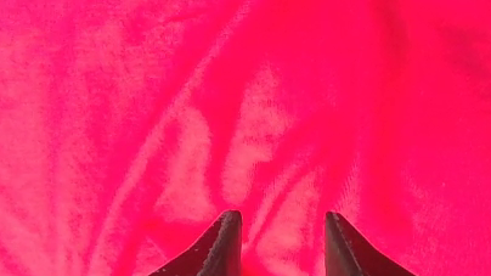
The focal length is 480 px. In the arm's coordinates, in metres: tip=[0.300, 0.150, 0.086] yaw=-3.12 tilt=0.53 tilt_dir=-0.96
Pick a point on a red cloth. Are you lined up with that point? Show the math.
Red cloth: at (421, 51)
Where the gripper would land: (331, 139)
Offset right in the picture ~ 0.034 m
Offset up in the picture ~ 0.041 m
Picture right, in the arm's axes = (cos(yaw), sin(yaw)) = (cos(-3.12), sin(-3.12)) = (-1.000, -0.022)
Picture up, in the arm's axes = (-sin(yaw), cos(yaw)) = (0.022, -1.000)
Move = offset right * picture right + offset up * picture up = 0.034 * (-1.000, -0.022) + 0.041 * (0.022, -1.000) = (-0.033, -0.042) m
New position = tip + move = (0.300, 0.150) + (-0.033, -0.042) = (0.267, 0.108) m
Distance to move = sqrt((-0.033)**2 + (-0.042)**2) = 0.053 m
Lined up (within 0.02 m)? 0.053 >= 0.02, so no
